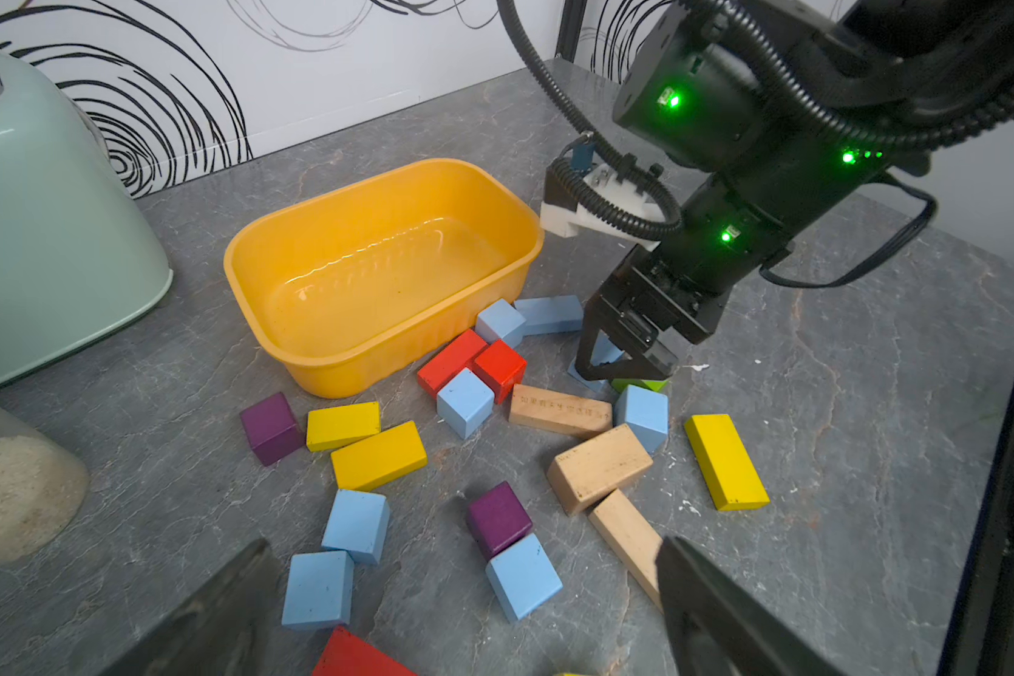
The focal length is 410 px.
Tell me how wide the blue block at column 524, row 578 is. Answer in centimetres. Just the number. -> 3.4
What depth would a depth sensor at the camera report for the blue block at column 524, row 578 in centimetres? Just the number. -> 22.2
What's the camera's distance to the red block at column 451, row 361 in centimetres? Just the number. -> 32.4
